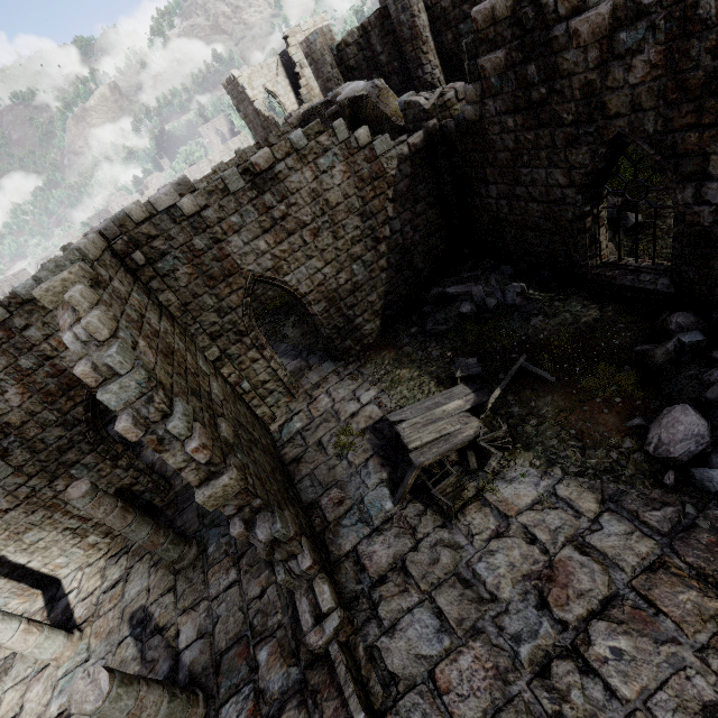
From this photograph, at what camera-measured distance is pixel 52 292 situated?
568 centimetres

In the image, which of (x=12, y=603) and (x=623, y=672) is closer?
(x=623, y=672)

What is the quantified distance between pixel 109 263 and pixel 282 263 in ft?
13.6

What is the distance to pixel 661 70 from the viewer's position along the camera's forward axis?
5.43 meters

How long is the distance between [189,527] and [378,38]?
21246 mm

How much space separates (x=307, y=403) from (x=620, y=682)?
29.8 ft

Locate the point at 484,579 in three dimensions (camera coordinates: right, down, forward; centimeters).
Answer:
(209, 368, 599)

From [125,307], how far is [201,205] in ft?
12.0

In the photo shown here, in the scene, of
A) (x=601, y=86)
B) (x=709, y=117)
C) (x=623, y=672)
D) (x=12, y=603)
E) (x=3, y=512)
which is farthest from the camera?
(x=12, y=603)

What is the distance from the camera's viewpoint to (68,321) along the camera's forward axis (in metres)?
5.50

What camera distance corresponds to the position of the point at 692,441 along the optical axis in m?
5.70

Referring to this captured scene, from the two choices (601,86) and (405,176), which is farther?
(405,176)

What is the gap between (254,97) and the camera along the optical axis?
25234 mm

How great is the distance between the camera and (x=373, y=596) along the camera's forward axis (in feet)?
21.6

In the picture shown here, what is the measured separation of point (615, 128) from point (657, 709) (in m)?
8.61

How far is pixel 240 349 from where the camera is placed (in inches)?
419

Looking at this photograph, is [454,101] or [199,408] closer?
[199,408]

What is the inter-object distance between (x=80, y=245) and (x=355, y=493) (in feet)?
24.6

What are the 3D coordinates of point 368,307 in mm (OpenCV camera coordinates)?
(320, -1711, 12031)

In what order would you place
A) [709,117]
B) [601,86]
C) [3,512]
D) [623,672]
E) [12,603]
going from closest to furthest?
[623,672] < [709,117] < [601,86] < [3,512] < [12,603]

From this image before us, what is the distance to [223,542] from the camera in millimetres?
9125

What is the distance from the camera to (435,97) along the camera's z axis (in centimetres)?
980

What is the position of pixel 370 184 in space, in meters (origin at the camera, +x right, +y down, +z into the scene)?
(0.34, -5.04, 10.37)
